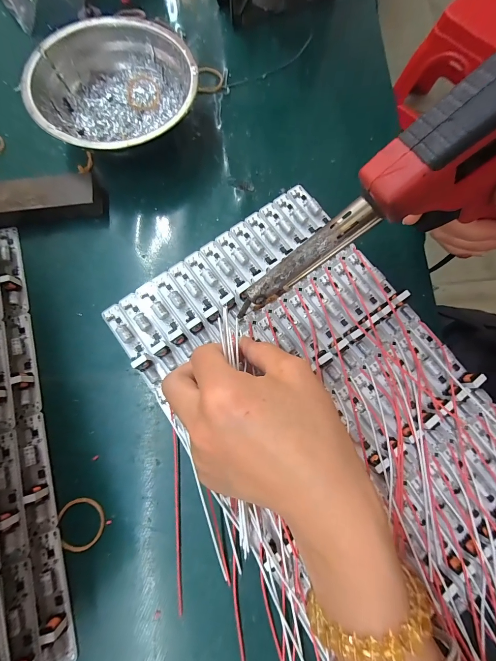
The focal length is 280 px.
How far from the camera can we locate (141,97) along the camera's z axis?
243 mm

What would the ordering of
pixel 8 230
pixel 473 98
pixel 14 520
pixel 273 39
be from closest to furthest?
pixel 473 98 < pixel 14 520 < pixel 8 230 < pixel 273 39

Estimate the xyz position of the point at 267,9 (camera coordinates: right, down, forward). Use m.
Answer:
(0.020, -0.321, 0.279)

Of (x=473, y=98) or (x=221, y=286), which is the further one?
(x=221, y=286)

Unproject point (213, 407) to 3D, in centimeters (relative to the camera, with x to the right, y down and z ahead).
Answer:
(-1.5, 3.5, 12.6)

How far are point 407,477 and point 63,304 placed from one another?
28.1cm

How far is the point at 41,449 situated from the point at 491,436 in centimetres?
31.4

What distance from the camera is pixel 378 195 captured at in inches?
5.29

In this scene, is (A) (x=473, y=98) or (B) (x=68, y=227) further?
(B) (x=68, y=227)

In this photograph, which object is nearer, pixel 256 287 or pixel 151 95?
pixel 256 287

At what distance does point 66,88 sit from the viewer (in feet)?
0.788

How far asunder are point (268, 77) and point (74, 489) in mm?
379

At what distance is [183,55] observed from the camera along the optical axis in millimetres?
225

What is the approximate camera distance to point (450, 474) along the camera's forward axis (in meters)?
0.189

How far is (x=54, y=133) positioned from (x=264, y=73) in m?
0.193

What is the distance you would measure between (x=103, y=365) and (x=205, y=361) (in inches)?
4.19

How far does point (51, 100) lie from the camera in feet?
0.750

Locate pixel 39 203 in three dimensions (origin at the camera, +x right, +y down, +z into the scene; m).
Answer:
(-0.159, -0.097, 0.216)

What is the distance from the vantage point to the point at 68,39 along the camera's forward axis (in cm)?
22.9

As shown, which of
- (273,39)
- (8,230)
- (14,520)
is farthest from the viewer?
(273,39)

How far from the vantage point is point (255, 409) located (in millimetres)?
125

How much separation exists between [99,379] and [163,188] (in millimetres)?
165

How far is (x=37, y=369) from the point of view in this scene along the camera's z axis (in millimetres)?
208
